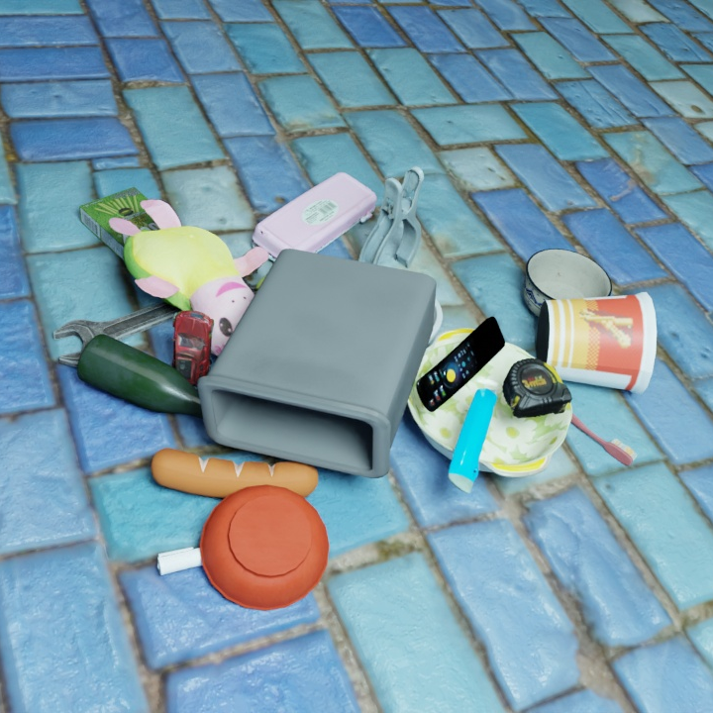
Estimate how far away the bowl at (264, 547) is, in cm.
85.0
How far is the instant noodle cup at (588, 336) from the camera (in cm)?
110.7
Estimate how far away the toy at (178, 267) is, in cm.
105.3
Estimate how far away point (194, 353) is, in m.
0.967
